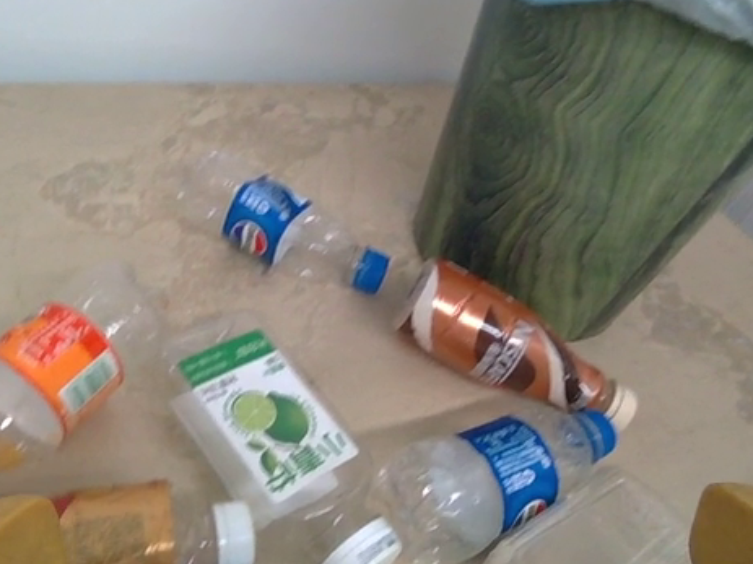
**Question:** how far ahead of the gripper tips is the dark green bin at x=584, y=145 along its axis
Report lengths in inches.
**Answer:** The approach-axis offset between the TCP and the dark green bin at x=584, y=145 is 11.3 inches.

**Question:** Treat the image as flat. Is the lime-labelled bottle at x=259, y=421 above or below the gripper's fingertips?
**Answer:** The lime-labelled bottle at x=259, y=421 appears above the gripper's fingertips in the image.

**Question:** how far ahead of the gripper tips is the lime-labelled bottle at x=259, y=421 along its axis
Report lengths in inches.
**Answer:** The approach-axis offset between the TCP and the lime-labelled bottle at x=259, y=421 is 7.4 inches.

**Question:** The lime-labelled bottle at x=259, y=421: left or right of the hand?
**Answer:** Relative to my fingers, the lime-labelled bottle at x=259, y=421 is on my left.

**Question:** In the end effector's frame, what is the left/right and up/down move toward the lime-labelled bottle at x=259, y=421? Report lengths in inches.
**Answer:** The sideways and vertical offset from the gripper's axis to the lime-labelled bottle at x=259, y=421 is 2.2 inches left and 5.1 inches down.

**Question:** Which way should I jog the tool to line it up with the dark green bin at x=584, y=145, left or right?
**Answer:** Relative to my fingers, the dark green bin at x=584, y=145 is on my right.

